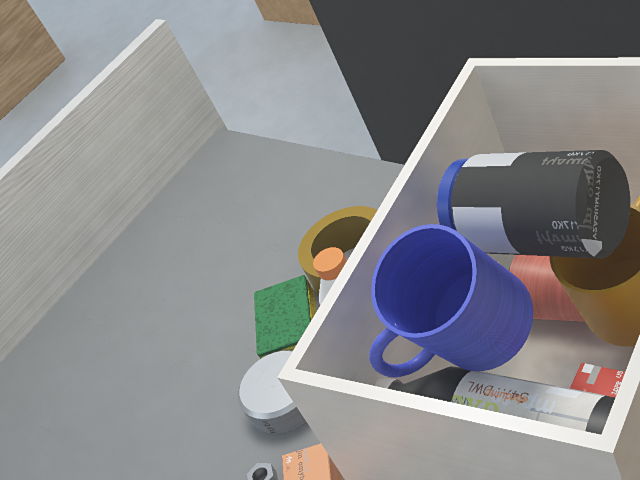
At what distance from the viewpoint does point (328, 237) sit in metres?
1.160

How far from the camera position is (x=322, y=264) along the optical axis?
952 mm

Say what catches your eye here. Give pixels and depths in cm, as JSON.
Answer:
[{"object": "sponge", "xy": [283, 315], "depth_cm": 110.3}]

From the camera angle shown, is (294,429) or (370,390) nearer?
(370,390)

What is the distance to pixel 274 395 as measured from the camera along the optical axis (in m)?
1.018

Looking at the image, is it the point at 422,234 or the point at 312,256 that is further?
the point at 312,256

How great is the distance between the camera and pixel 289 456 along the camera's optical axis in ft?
3.131

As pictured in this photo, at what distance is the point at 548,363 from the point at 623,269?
0.379ft

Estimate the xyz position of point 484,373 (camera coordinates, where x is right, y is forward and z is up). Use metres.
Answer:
(0.127, 0.791, -0.103)

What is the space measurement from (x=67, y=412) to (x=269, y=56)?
219.8 cm

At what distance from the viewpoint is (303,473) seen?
93.4cm

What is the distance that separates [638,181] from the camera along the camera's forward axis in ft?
3.182

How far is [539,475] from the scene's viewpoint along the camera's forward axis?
69.1cm

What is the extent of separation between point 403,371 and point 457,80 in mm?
305

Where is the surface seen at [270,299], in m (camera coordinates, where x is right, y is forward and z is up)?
(-0.055, 1.129, -0.066)

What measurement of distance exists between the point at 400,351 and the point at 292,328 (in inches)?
8.31

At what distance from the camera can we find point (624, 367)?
92.5cm
